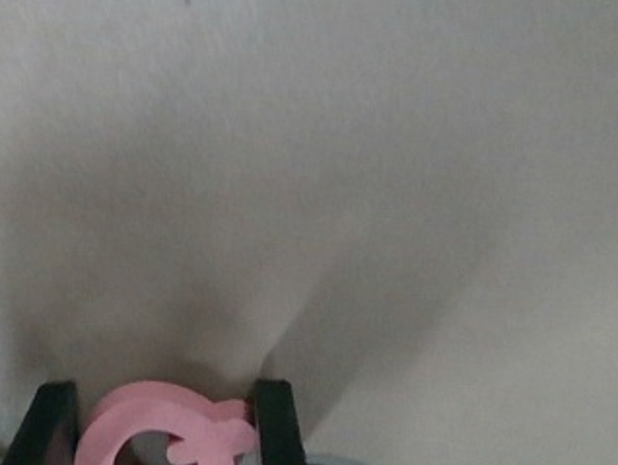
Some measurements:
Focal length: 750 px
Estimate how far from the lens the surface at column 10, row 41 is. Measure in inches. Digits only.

5.5

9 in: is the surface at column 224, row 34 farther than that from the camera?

No

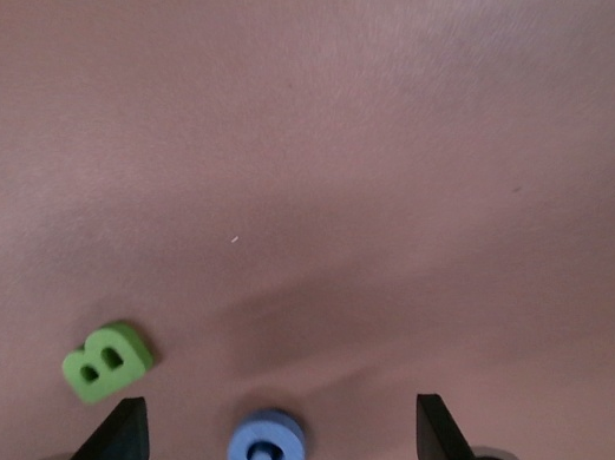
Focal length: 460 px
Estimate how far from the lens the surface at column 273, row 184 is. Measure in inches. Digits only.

6.8

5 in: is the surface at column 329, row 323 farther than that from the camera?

Yes

